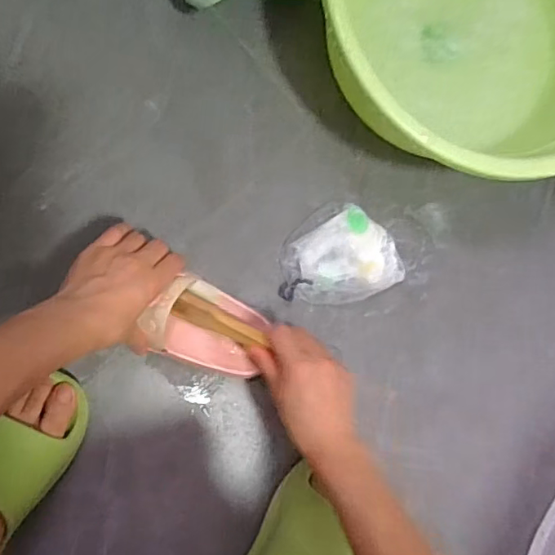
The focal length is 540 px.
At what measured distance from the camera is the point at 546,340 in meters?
0.714

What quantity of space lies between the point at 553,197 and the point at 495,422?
0.287m

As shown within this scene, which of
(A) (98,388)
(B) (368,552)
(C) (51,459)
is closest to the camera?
(B) (368,552)

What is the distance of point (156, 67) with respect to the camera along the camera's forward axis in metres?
0.585

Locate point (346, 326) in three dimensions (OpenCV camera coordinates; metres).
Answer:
(0.074, 0.057, 0.633)

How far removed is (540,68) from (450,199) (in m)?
0.185

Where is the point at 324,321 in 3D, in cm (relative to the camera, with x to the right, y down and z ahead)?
(4.8, 5.1, 62.3)

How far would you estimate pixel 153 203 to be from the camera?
1.884 feet

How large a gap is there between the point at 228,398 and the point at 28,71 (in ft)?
1.345

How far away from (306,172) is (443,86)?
19.9cm

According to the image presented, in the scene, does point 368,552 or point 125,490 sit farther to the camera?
point 125,490

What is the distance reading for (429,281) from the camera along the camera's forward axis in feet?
2.189

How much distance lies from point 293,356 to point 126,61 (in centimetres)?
36.6

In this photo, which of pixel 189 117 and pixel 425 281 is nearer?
pixel 189 117

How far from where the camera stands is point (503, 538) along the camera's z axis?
0.674 metres

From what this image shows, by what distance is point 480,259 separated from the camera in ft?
2.277

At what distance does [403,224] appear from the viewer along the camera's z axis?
660 mm

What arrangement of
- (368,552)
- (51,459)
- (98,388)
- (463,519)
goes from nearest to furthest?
(368,552), (51,459), (98,388), (463,519)

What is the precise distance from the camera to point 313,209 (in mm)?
621

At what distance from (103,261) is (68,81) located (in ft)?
0.760

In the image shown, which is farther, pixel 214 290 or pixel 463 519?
pixel 463 519

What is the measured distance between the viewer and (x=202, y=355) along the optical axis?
0.552m

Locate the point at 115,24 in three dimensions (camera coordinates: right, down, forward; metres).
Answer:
(-0.180, -0.276, 0.576)
